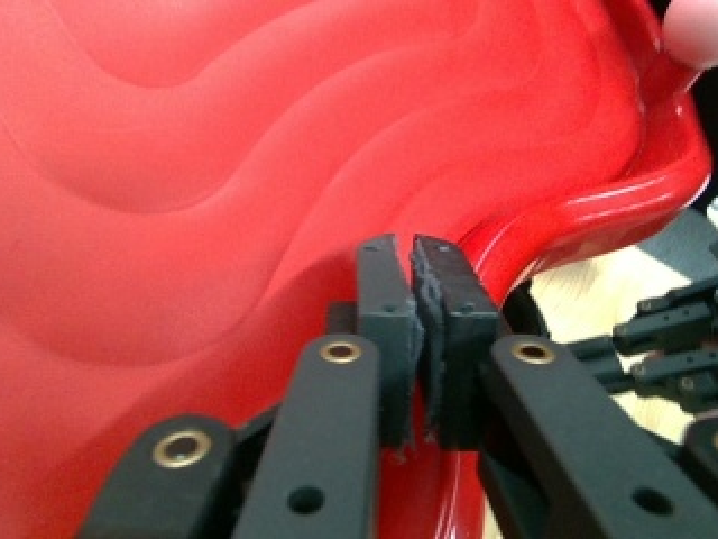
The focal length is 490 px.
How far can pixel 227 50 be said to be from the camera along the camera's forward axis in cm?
11.2

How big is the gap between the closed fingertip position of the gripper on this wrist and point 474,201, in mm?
40

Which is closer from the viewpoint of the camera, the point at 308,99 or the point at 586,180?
the point at 308,99

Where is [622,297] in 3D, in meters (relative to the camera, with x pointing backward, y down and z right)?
(-0.529, 0.030, 0.287)

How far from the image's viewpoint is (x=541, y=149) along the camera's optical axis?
15.7cm

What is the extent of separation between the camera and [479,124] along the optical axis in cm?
14.7

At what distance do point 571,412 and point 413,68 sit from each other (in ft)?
0.358

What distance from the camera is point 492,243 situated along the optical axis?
0.377 feet

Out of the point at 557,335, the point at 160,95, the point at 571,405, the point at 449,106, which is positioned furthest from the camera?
the point at 557,335

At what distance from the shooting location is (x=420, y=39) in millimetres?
141

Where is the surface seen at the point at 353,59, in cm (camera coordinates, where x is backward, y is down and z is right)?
(-12.9, -5.6, -0.2)

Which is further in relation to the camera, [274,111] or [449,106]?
[449,106]

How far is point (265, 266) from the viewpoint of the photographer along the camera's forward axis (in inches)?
4.24

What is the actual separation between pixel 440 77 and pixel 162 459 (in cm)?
12.7

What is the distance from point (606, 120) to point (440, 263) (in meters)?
0.123

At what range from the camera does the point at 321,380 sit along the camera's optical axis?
6.7cm

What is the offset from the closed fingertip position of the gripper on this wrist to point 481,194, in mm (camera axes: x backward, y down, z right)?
(-27, -23, 25)

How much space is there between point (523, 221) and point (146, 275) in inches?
3.62

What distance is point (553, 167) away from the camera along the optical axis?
0.156 m

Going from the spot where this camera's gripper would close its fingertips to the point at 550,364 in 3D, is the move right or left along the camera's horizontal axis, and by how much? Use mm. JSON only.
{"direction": "right", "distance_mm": 18}

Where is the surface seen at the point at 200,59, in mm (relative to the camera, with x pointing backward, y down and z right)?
(-108, -47, -35)

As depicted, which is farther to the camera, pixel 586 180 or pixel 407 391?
pixel 586 180

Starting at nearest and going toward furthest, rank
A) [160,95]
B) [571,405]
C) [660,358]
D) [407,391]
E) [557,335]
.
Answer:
[571,405], [407,391], [160,95], [660,358], [557,335]

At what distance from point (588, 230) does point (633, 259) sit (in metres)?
0.499

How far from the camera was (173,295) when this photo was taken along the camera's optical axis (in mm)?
97

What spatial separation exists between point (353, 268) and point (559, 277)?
1.587 feet

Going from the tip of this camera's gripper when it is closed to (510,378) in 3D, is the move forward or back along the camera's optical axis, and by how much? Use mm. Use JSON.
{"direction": "back", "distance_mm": 44}
